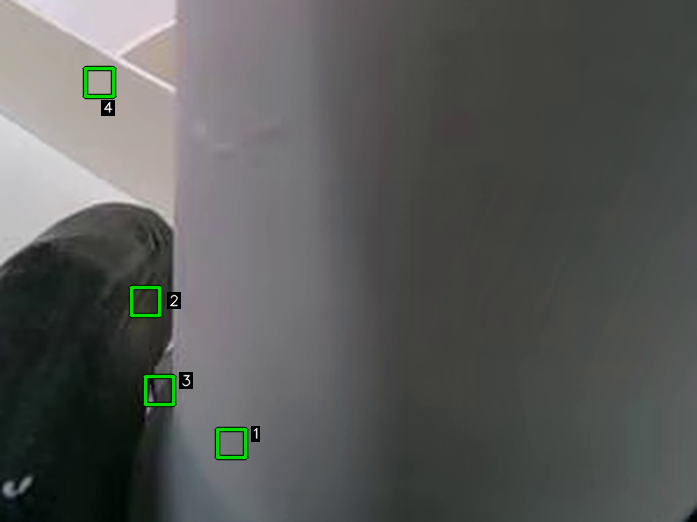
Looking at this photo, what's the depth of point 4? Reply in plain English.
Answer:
Point 4 has a depth from the camera of 136 millimeters.
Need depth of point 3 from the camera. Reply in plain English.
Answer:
Point 3 has a depth from the camera of 70 millimeters.
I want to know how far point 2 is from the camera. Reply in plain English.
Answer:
The image puts point 2 at a depth of 71 millimeters.
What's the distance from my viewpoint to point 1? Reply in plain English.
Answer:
Point 1 sits 61 millimeters from the camera.
